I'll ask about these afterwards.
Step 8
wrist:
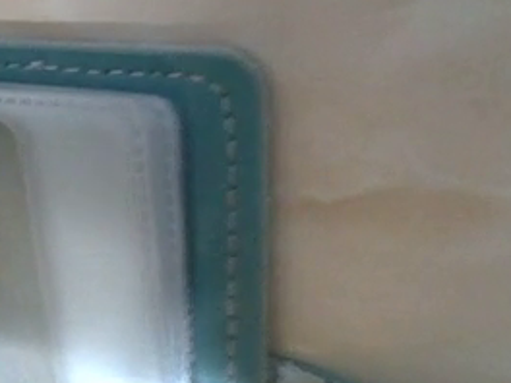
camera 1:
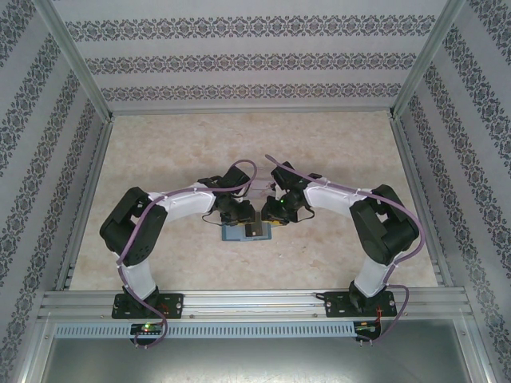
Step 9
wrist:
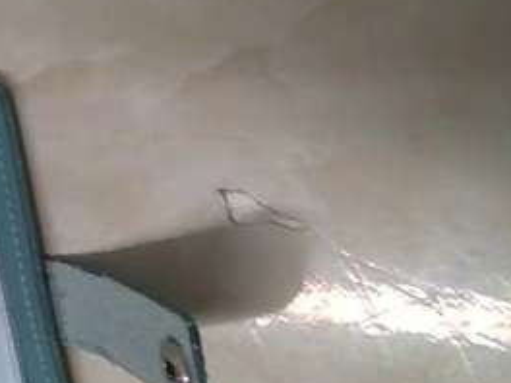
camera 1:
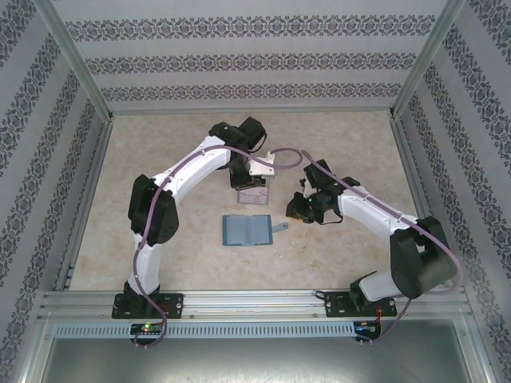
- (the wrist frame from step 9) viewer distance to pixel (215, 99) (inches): 6
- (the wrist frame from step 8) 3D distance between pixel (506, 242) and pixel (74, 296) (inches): 2
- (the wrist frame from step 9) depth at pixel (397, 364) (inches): 6
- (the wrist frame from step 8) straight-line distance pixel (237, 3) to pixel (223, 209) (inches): 1
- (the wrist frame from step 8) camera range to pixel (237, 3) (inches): 3
